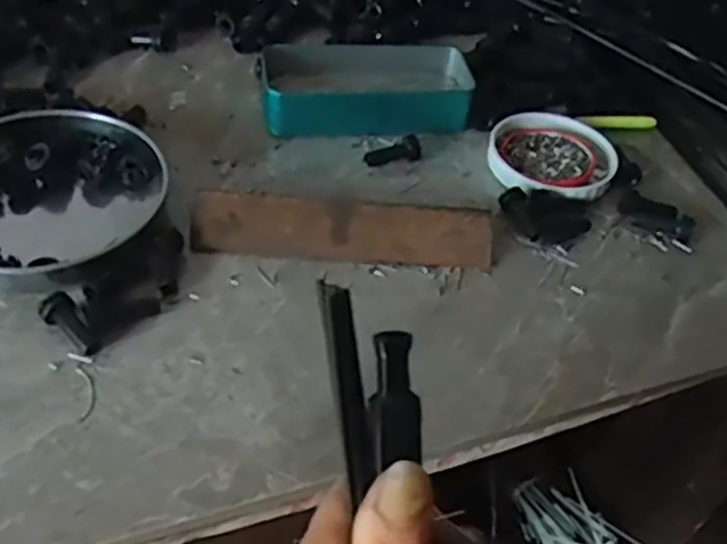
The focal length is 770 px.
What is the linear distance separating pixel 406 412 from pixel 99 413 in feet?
0.627

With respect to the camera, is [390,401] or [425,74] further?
[425,74]

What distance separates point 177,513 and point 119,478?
0.107ft

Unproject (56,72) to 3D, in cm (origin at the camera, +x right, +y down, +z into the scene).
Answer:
(-23.0, -15.0, 57.5)

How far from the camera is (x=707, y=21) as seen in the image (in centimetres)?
61.9

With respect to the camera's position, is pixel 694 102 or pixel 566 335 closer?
pixel 566 335

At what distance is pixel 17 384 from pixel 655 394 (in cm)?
34.0

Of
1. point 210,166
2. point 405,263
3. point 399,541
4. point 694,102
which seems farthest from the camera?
point 694,102

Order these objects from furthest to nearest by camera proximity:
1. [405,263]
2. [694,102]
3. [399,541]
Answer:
1. [694,102]
2. [405,263]
3. [399,541]

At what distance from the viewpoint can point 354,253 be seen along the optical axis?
468mm

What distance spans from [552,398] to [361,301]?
0.396 feet

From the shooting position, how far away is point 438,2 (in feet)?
2.229

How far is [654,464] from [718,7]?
60.3cm

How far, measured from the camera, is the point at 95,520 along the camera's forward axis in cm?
33.8

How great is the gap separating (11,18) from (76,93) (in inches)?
4.44

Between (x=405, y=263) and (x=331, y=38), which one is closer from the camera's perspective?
(x=405, y=263)

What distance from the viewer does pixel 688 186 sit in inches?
21.63

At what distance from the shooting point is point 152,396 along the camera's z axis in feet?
1.270

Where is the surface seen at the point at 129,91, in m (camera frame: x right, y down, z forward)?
(-0.178, -0.137, 0.583)

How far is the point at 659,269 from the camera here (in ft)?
1.594

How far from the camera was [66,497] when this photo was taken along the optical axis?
345 mm

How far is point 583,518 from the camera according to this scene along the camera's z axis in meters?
1.114

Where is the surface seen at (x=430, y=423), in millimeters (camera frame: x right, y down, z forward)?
(35, 79, 398)
